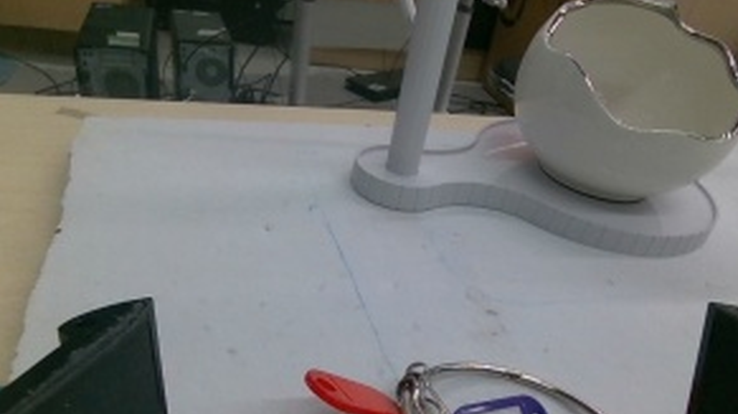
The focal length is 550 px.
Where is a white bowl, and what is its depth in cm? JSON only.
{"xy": [632, 92], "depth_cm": 38.4}
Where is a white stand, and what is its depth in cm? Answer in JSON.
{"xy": [488, 173], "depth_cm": 34.9}
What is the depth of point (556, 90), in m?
0.31
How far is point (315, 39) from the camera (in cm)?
247.4
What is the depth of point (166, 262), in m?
0.26
